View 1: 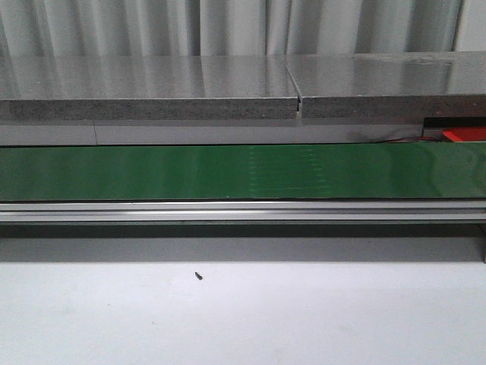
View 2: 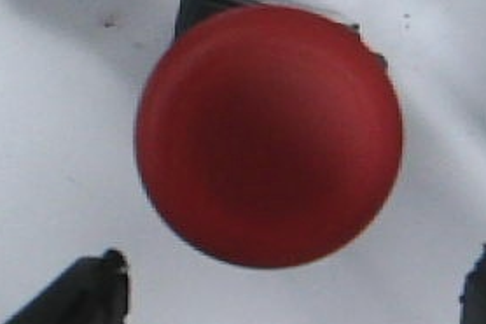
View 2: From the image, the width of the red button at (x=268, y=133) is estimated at 0.04 m.
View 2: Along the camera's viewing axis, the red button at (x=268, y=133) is 0.12 m out.
